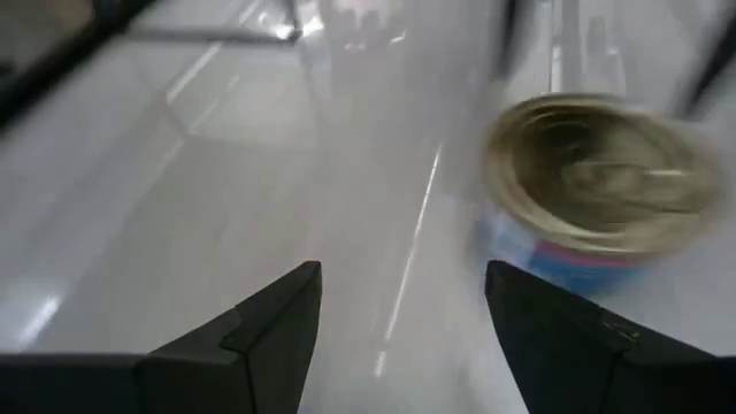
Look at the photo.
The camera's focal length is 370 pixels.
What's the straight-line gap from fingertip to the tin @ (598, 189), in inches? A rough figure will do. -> approx 3 inches
